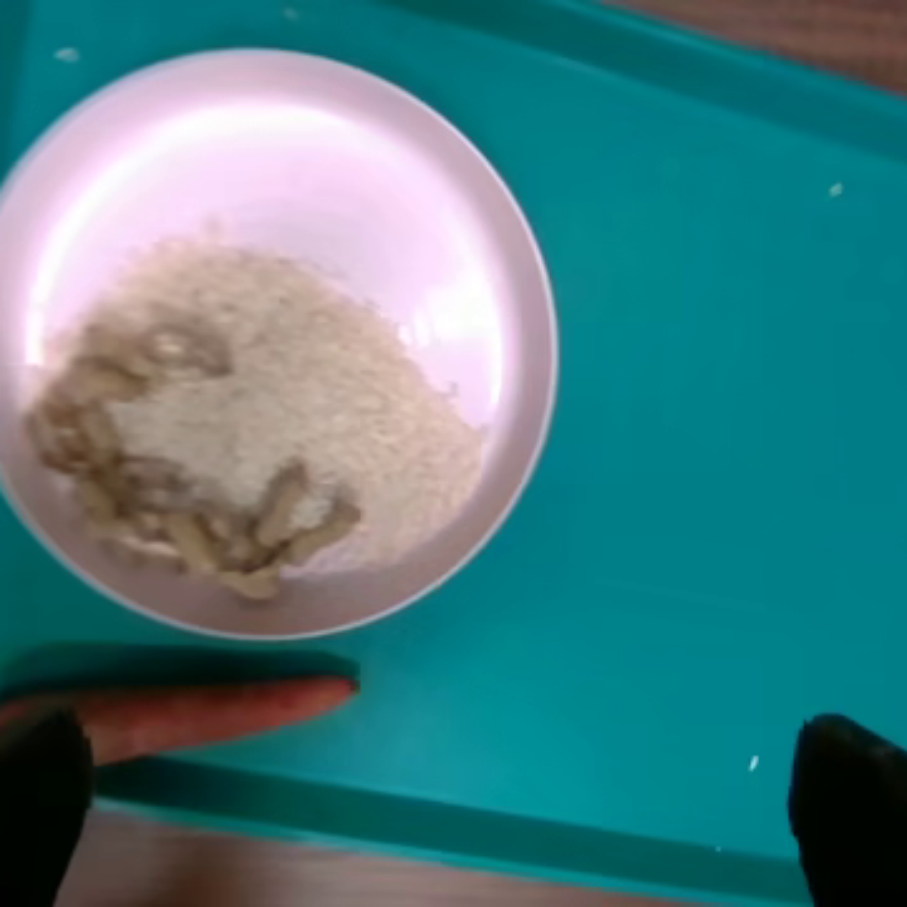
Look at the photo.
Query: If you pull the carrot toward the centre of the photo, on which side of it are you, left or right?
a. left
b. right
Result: b.
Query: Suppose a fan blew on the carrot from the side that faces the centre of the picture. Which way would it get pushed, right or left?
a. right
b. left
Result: b.
